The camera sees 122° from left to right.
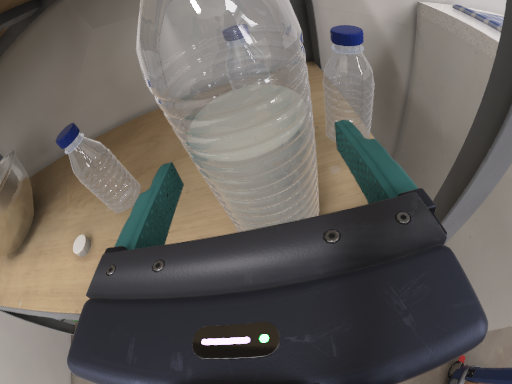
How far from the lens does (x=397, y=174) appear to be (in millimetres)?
87

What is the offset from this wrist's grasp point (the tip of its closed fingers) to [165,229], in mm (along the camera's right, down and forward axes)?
(-48, 45, -26)

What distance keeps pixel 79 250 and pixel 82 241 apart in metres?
0.014

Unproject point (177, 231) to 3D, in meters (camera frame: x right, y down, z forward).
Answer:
(-0.088, 0.044, 0.257)

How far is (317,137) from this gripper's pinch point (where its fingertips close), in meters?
0.165

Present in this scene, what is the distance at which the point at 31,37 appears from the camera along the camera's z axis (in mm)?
246

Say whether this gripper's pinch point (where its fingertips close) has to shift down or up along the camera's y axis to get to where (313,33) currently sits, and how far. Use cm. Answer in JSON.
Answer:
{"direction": "up", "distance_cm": 25.5}

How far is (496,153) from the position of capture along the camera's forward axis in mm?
70

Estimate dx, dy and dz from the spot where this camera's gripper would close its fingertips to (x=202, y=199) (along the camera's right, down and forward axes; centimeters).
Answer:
(-6.1, 3.3, 12.4)

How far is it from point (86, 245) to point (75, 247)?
22mm

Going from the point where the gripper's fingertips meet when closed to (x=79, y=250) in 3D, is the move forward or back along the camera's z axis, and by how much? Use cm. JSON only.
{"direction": "forward", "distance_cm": 11.2}

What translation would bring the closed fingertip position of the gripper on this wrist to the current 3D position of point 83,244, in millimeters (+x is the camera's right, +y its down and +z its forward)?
(-235, 96, 116)

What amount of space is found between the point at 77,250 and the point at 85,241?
19mm

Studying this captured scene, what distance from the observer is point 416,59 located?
404mm

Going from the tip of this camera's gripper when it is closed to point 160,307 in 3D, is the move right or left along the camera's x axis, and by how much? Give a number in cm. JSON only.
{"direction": "left", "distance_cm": 2.3}

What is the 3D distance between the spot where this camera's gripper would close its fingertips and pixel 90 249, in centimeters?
28.0

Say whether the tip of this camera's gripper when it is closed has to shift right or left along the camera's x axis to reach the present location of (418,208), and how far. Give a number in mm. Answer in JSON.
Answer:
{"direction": "right", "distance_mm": 47}

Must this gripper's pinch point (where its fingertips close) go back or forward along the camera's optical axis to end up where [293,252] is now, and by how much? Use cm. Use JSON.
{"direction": "back", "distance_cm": 9.2}

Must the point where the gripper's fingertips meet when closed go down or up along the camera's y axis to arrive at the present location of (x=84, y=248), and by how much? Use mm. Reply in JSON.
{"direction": "down", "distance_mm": 101}

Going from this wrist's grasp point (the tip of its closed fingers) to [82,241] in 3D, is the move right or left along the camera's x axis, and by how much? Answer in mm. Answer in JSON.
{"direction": "left", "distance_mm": 240}
